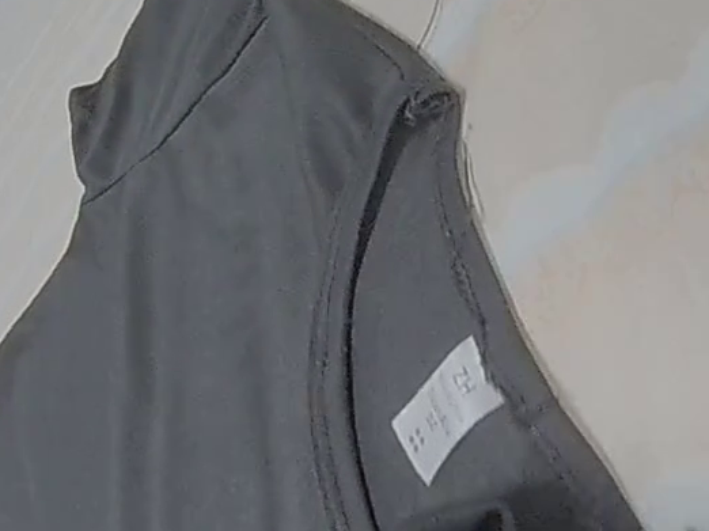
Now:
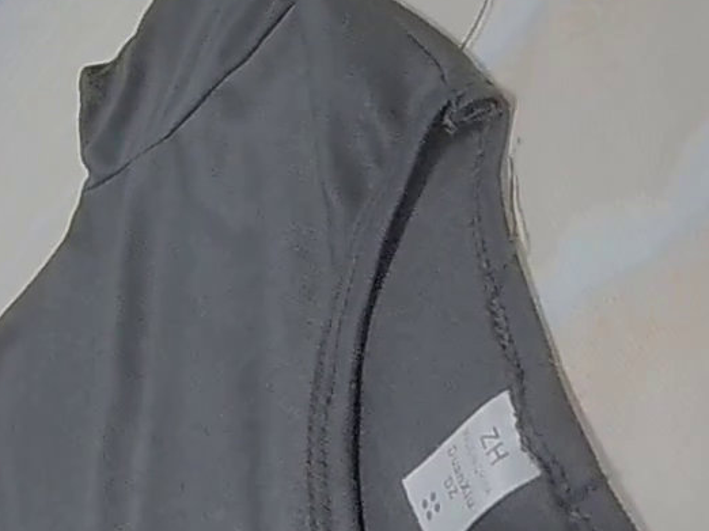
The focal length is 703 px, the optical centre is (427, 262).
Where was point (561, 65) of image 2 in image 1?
[502, 59]
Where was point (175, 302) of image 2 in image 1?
[179, 295]
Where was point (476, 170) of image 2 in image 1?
[435, 155]
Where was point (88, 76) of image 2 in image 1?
[76, 98]
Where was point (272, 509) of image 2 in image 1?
[281, 464]
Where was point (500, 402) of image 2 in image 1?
[467, 346]
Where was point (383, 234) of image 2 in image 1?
[360, 216]
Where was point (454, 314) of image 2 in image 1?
[424, 278]
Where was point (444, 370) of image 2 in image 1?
[419, 325]
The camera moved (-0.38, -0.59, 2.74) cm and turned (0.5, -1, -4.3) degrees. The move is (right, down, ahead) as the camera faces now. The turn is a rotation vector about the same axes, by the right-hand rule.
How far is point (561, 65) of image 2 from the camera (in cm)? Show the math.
Same point in image 1: (502, 59)
Lens distortion: small
With the camera's turn undone = (502, 59) rotated by (-0.5, 1, 4.3) degrees = (529, 72)
Shift in x = 529 − 561 = -32 px
Pixels from centre = 529 − 427 = 102 px
Depth = (focal length × move right − pixels from centre × move ahead) / shift = (703 × (-0.38) − 102 × 2.74) / (-32) = (-267.14 − 279.48) / (-32) = -546.62 / (-32) = 17.1 cm
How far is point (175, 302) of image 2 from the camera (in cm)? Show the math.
Same point in image 1: (179, 295)
Lens distortion: too large to triangulate
Depth ≈ 24.3 cm
